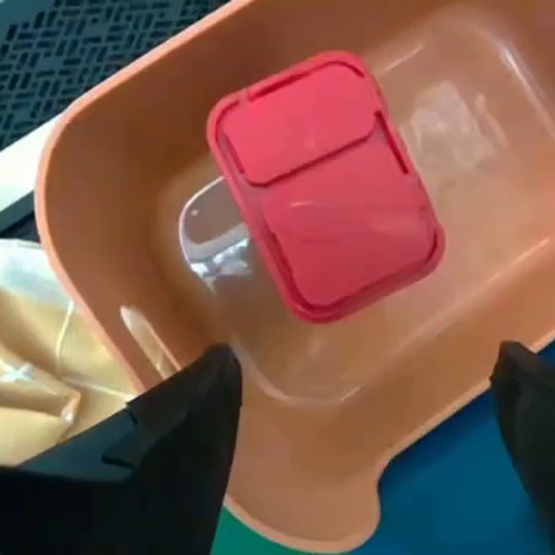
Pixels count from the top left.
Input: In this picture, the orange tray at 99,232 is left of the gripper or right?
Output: The orange tray at 99,232? left.
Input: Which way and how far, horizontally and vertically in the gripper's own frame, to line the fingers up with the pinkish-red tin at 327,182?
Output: You'd move 0.008 m to the left and 0.036 m up.
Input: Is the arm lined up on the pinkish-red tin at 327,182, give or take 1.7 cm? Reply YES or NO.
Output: NO
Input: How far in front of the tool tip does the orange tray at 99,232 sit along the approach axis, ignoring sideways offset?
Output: 0.035 m ahead.
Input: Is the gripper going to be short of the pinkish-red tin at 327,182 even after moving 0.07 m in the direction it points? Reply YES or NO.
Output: NO
